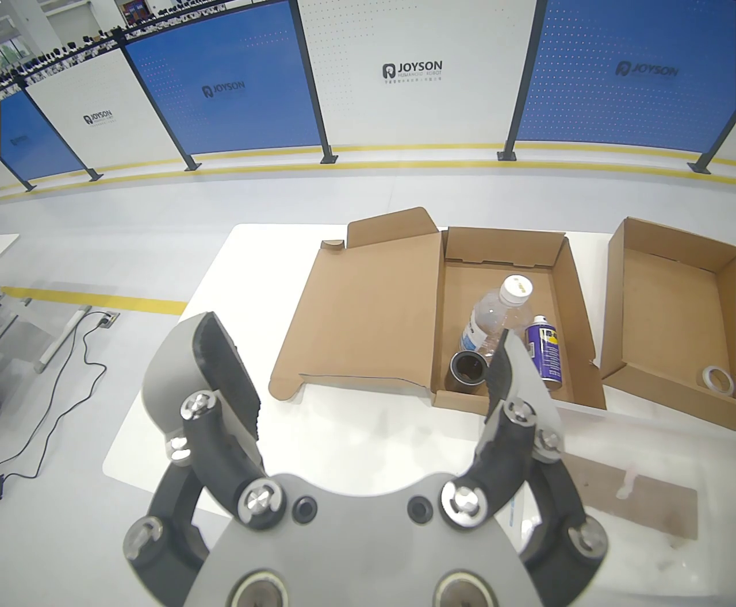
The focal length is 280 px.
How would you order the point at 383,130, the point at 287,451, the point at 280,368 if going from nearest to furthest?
the point at 287,451 < the point at 280,368 < the point at 383,130

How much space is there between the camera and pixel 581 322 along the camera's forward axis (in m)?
0.40

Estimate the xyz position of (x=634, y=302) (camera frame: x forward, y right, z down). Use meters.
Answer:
(0.456, 0.476, -0.025)

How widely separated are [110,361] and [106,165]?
291.4 centimetres

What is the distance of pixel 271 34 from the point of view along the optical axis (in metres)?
1.76

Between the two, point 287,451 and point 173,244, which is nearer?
point 287,451

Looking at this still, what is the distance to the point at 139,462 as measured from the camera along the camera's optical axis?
0.43 m

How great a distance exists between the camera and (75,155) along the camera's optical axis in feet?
9.45

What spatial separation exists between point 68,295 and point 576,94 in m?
3.85

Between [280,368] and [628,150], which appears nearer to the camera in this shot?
[280,368]

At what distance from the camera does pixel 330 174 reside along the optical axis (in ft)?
7.47

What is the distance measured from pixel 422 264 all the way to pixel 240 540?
47.4cm

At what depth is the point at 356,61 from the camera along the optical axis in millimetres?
1827

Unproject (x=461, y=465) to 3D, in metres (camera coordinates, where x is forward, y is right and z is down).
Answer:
(0.370, 0.133, 0.204)

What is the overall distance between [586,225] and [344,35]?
77.91 inches

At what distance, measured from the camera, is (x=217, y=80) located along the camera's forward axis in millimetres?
2065

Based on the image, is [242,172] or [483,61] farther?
[242,172]

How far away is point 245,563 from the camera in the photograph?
52 mm

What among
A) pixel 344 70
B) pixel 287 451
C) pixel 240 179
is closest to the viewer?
pixel 287 451

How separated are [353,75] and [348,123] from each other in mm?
338

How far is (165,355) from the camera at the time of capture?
95mm

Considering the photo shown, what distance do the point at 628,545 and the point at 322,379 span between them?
448 millimetres

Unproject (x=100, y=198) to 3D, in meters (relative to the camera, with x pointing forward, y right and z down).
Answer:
(2.693, -2.745, -1.233)
